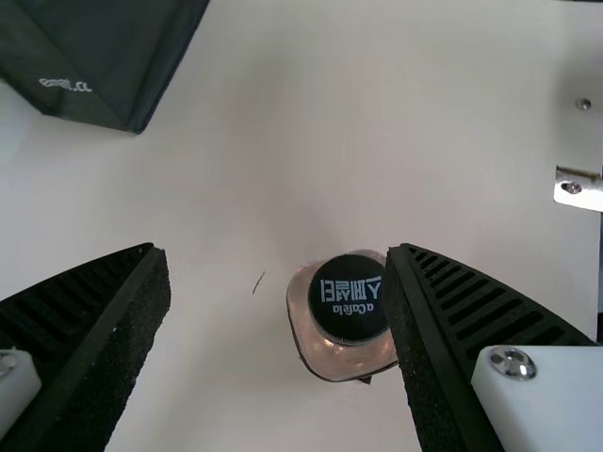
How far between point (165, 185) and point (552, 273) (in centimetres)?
37.2

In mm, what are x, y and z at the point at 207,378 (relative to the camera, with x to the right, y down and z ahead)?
(-79, 133, 309)

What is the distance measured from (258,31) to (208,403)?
40.5 centimetres

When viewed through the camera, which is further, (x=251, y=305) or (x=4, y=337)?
(x=251, y=305)

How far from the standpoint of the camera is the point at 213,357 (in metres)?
0.314

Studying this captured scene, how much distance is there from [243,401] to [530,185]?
1.058 feet

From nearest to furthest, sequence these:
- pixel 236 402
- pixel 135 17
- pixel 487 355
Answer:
pixel 487 355 → pixel 236 402 → pixel 135 17

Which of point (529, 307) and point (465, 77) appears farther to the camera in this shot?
point (465, 77)

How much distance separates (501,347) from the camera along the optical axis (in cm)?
6.9

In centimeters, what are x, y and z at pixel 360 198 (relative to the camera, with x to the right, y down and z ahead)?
(5.6, -2.1, 35.3)

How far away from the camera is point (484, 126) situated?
36.9 cm

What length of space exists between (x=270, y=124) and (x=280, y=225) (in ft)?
0.378

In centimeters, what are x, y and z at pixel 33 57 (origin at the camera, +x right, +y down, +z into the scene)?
(-24.0, -14.5, 32.5)

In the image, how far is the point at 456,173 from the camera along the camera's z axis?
354mm

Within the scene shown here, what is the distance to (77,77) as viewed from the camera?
1.109ft

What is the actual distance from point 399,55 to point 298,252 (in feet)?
0.830

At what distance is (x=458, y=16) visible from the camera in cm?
42.3

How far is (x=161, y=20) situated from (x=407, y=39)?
27.4 cm

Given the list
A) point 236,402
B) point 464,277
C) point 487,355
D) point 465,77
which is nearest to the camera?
point 487,355

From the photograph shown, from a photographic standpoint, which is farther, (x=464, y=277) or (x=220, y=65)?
(x=220, y=65)

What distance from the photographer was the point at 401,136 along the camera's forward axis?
0.373 meters

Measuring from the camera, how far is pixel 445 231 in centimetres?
33.5

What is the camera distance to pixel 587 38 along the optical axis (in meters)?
0.398
